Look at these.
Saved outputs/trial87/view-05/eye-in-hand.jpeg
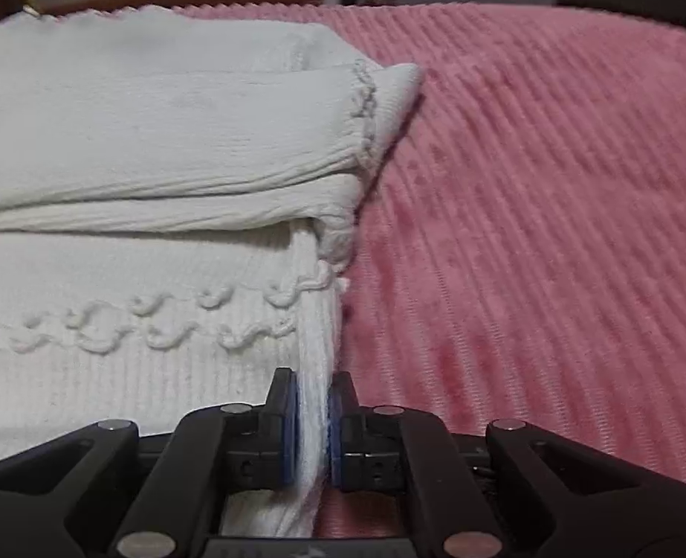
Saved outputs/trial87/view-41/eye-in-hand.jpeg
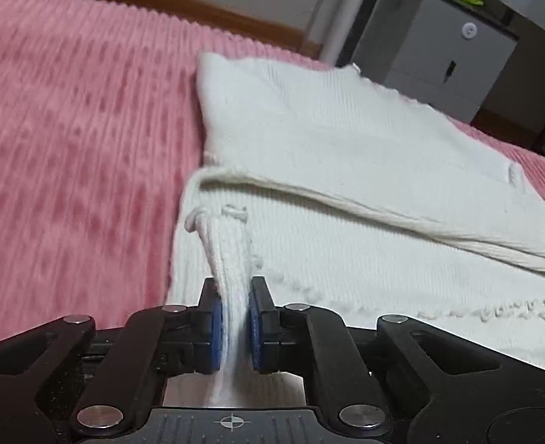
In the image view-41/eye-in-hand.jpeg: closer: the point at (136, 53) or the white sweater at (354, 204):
The white sweater at (354, 204).
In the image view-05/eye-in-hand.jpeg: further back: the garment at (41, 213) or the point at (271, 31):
The point at (271, 31).
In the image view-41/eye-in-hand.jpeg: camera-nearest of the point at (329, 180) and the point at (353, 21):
The point at (329, 180).
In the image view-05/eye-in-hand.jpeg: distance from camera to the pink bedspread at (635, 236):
9.0 in.
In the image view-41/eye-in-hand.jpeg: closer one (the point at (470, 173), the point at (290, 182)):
The point at (290, 182).
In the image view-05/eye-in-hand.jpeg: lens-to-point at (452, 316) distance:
7.9 in.
